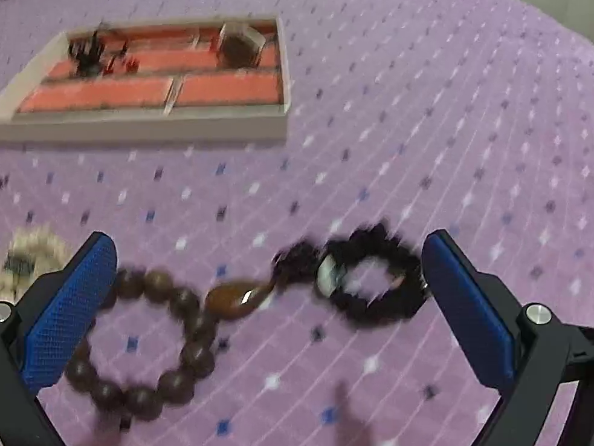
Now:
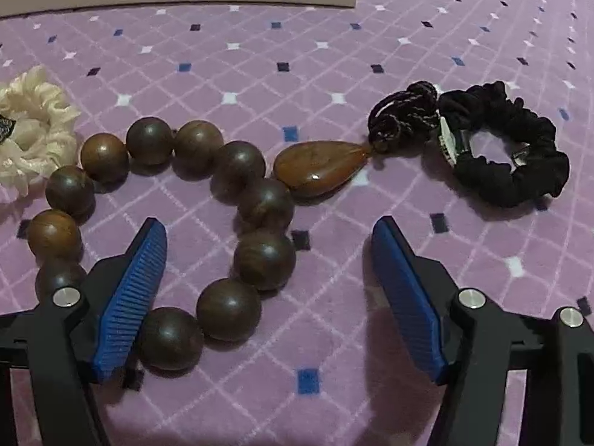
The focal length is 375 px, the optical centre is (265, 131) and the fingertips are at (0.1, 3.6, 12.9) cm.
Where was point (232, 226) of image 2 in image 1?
[180, 336]
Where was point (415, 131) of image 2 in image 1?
[303, 272]
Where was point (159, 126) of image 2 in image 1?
[132, 274]
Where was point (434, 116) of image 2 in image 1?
[313, 265]
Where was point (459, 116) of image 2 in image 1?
[341, 255]
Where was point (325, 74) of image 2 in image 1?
[251, 219]
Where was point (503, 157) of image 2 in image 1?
[379, 281]
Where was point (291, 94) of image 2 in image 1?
[224, 239]
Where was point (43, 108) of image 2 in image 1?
[54, 257]
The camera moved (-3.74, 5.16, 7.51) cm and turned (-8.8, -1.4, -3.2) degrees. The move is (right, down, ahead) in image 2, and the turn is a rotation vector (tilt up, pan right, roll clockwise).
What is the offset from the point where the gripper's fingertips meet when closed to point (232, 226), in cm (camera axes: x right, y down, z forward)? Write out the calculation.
Match in image 1: (180, 336)
Lens distortion: too large to triangulate
Depth ≈ 12.9 cm
Right of the camera = (x - centre x) · depth / focal length = (232 - 265) · 12.9 / 375 = -1.1 cm
Down from the camera = (y - centre y) · depth / focal length = (226 - 131) · 12.9 / 375 = 3.3 cm
Offset = (right, down, depth) - fingertips = (-1.1, 3.3, 12.9) - (0.1, 3.6, 12.9) = (-1.2, -0.3, 0.0) cm
Is that point where the fingertips would close? yes
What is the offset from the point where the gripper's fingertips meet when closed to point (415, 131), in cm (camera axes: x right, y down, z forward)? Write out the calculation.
Match in image 1: (303, 272)
Lens distortion: small
Without the rotation = (303, 272) rotated by (8.8, 1.4, 3.2) degrees = (304, 212)
Parallax in x = 304 - 415 = -111 px
Pixels from centre = 304 - 265 = 39 px
Depth = (focal length · move right - pixels from centre · move ahead) / parallax = (375 · (-3.74) - 39 · 7.51) / (-111) = (-1402.5 - 292.89) / (-111) = -1695.39 / (-111) = 15.3 cm
Right of the camera ≈ 6.5 cm
Down from the camera ≈ 0.0 cm
Offset = (right, down, depth) - fingertips = (6.5, 0.0, 15.3) - (0.1, 3.6, 12.9) = (6.4, -3.6, 2.4) cm
Is that point where the fingertips would close? no
